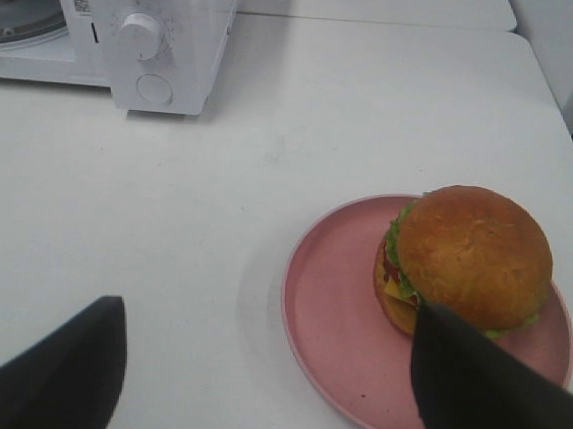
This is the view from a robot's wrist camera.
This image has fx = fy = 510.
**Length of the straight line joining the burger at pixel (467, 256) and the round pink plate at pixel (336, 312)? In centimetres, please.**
12.8

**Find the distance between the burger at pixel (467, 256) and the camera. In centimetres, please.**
30.6

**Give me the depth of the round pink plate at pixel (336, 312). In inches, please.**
15.8

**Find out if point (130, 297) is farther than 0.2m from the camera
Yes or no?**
yes

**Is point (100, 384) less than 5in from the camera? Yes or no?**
yes

